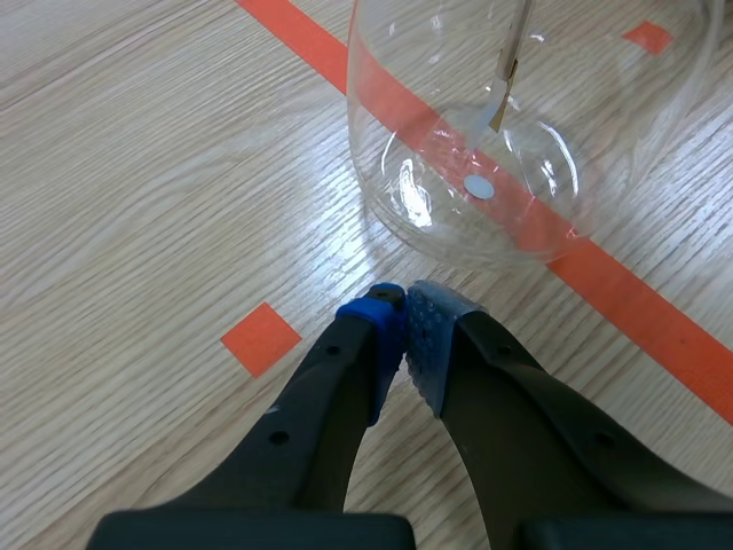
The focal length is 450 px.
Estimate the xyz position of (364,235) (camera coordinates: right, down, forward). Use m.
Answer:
(-0.002, -0.018, 0.164)

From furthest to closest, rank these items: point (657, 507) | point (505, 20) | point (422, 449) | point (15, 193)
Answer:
1. point (505, 20)
2. point (15, 193)
3. point (422, 449)
4. point (657, 507)

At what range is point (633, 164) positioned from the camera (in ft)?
0.558

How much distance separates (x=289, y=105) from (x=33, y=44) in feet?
0.451

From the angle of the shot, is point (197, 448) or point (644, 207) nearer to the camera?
point (197, 448)

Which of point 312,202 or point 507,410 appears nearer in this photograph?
point 507,410

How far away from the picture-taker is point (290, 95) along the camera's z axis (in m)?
0.193

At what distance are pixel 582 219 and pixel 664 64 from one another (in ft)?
0.298

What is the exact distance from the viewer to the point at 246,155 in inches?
7.14

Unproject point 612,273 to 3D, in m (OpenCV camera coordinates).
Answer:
(0.083, -0.004, 0.153)

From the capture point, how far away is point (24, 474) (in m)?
0.136

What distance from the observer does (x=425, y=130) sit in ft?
0.595

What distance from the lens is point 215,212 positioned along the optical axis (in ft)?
0.560

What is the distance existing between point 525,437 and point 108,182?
180 millimetres

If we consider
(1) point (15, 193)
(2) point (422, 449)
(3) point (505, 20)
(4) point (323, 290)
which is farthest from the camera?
(3) point (505, 20)

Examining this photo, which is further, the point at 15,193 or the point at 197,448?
the point at 15,193

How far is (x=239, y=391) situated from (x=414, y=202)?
0.090 metres

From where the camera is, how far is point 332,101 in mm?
191

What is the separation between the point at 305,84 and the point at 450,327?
0.145 m

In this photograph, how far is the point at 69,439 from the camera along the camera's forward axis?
140 millimetres

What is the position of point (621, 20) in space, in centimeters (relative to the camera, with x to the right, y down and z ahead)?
(11.5, -12.1, 20.3)

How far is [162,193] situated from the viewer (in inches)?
6.92

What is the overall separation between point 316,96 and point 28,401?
0.511 feet
